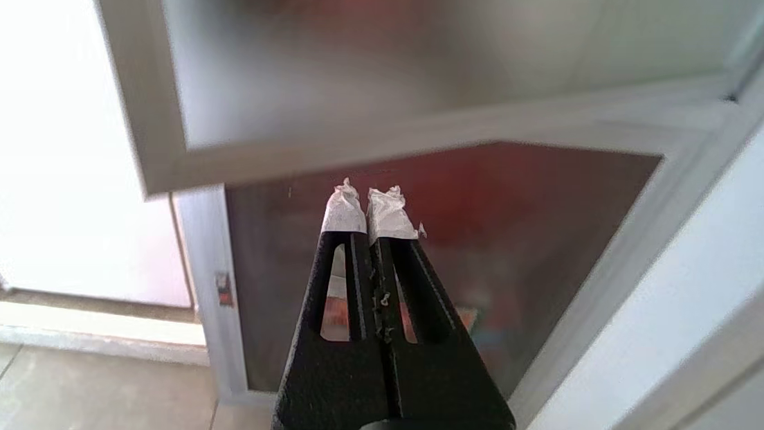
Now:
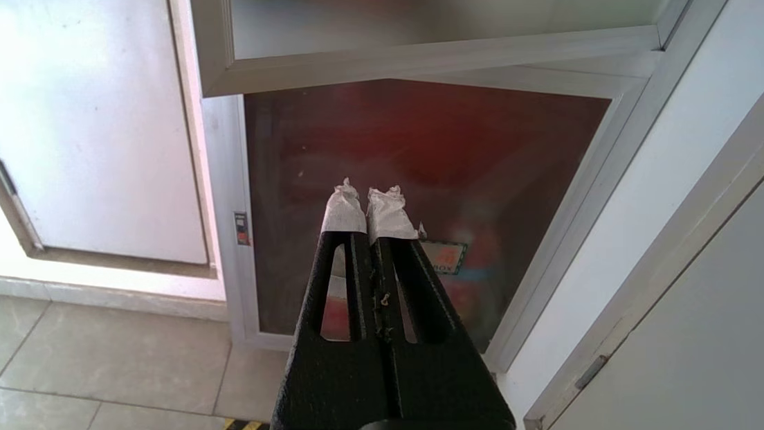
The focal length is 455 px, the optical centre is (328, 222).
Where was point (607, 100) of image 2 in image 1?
[658, 157]
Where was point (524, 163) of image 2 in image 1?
[554, 223]
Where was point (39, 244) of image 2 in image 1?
[6, 286]
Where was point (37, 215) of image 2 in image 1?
[2, 257]
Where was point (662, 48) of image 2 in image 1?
[733, 97]
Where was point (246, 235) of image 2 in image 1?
[229, 296]
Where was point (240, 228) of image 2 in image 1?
[222, 289]
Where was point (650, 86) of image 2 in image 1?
[713, 141]
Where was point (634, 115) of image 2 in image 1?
[690, 173]
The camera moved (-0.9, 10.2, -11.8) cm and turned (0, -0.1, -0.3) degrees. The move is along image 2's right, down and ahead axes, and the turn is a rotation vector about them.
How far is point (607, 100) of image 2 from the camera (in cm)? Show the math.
Same point in image 1: (658, 157)
Lens distortion: small
Corrected for the turn = (658, 157) rotated by (0, 0.1, 0.3) degrees = (660, 159)
Shift in y = 159 - 100 = 59 px
Pixels from centre = 159 - 222 = -63 px
Depth = (focal length * move down - pixels from centre * move ahead) / shift = (455 * 10.2 - (-63) * (-11.8)) / 59 = (4641 - 743.4) / 59 = 3897.6 / 59 = 66.1 cm
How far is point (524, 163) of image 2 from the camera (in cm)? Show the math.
Same point in image 1: (554, 223)
Lens distortion: small
Corrected for the turn = (554, 223) rotated by (0, 0.1, 0.3) degrees = (555, 224)
Shift in y = 224 - 163 = 61 px
Pixels from centre = 224 - 222 = 2 px
Depth = (focal length * move down - pixels from centre * move ahead) / shift = (455 * 10.2 - 2 * (-11.8)) / 61 = (4641 - (-23.6)) / 61 = 4664.6 / 61 = 76.5 cm
